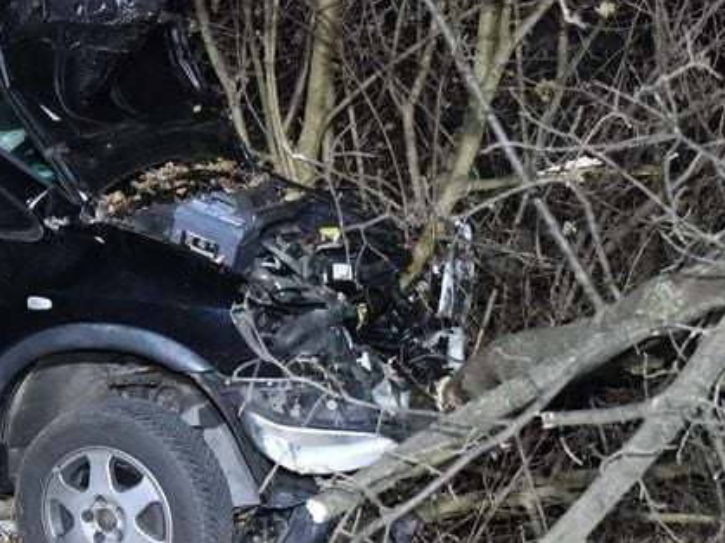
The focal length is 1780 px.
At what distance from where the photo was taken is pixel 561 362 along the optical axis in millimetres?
5044

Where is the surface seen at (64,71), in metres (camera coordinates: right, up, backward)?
(-1.05, 0.71, -6.20)

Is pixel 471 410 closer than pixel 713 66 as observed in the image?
Yes

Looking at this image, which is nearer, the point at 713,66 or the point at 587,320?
the point at 587,320

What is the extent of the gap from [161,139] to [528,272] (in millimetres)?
1569

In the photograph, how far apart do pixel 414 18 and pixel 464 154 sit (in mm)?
772

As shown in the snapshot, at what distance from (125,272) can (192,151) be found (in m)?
0.98

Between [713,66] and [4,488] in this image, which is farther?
[713,66]

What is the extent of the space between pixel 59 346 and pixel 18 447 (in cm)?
45

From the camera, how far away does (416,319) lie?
20.9 ft

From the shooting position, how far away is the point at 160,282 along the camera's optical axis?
18.6ft

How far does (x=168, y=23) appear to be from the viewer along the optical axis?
6.67 meters

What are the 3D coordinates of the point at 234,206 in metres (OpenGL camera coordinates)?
(-0.44, 0.22, -6.13)

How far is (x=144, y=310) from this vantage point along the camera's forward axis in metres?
5.68

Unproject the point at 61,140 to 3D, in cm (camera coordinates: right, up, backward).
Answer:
(-102, 44, -597)

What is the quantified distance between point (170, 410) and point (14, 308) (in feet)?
2.02

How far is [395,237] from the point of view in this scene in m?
6.71

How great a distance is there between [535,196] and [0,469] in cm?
200

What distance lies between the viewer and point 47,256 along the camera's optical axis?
5755 mm

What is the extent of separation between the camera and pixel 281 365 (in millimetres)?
5312

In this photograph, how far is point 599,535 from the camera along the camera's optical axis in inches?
258
